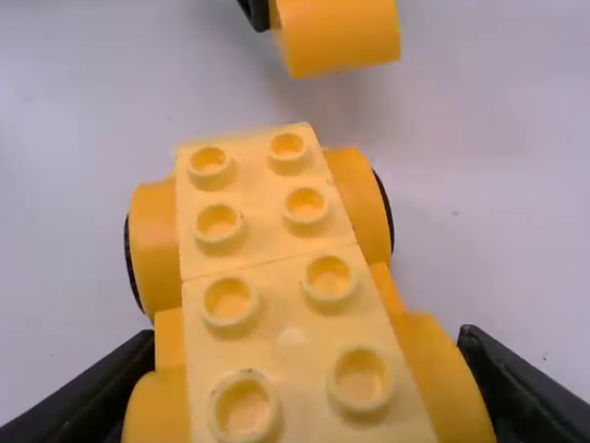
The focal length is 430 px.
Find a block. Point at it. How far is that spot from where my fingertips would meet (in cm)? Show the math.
Where the fingertips would meet: pixel (308, 353), depth ≈ 9.5 cm
Block: pixel (298, 368), depth ≈ 6.1 cm
Ahead = object depth - fingertip depth = 6.1 - 9.5 = -3.4 cm
Right of the fingertips ≈ -0.2 cm
Down from the fingertips ≈ -1.0 cm
Straight-line distance = sqrt(ahead^2 + right^2 + down^2) = sqrt((-3.4)^2 + (-0.2)^2 + (-1.0)^2) = 3.5 cm
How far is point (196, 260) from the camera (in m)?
0.073
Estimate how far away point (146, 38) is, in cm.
20.7
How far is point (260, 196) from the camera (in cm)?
8.1
